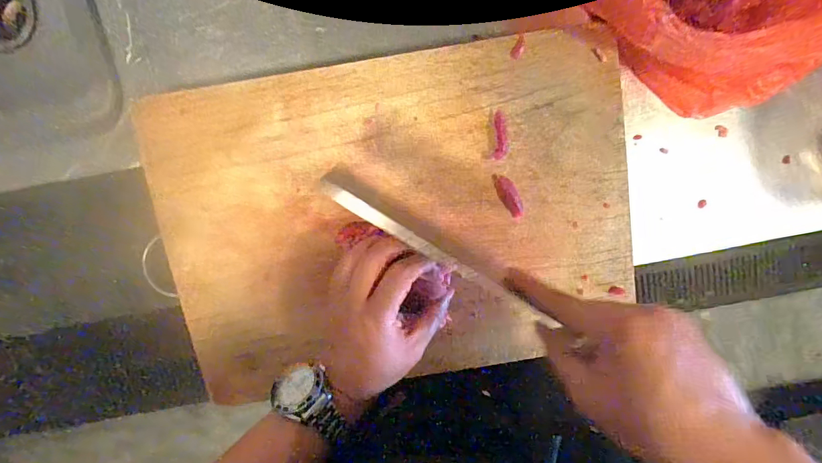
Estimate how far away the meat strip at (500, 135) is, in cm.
36.4
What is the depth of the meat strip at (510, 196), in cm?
37.6
